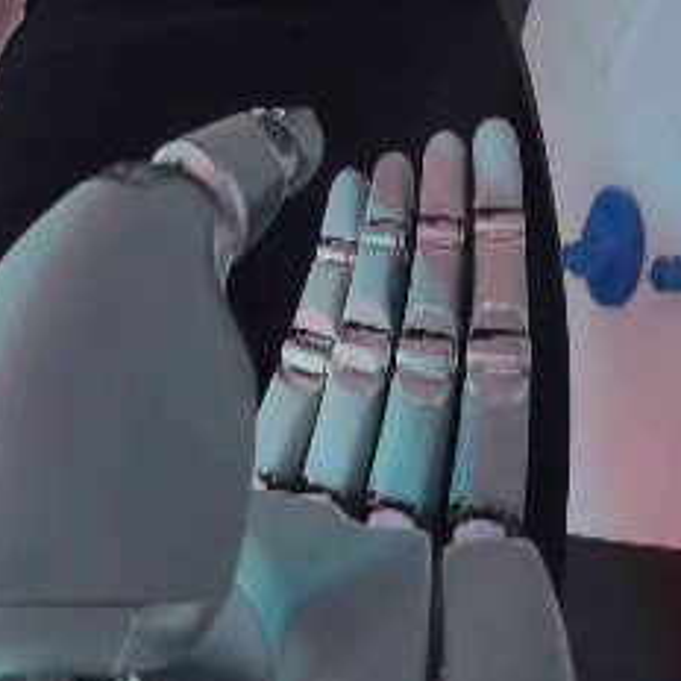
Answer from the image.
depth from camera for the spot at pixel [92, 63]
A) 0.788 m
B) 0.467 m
A)
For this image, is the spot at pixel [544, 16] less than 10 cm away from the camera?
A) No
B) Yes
A)
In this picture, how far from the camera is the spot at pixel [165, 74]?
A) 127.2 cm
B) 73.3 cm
B)
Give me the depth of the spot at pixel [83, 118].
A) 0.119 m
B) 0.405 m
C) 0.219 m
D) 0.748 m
D)
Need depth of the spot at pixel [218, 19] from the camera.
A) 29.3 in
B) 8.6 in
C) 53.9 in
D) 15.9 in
A)
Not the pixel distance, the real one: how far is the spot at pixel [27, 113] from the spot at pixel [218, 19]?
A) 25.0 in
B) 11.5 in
A)
